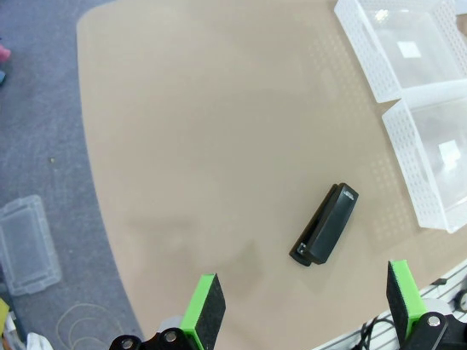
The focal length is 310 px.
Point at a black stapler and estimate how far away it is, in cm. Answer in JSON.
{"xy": [317, 241], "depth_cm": 36.9}
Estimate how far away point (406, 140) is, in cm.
43.3
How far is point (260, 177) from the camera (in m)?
0.412
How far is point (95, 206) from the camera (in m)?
1.124
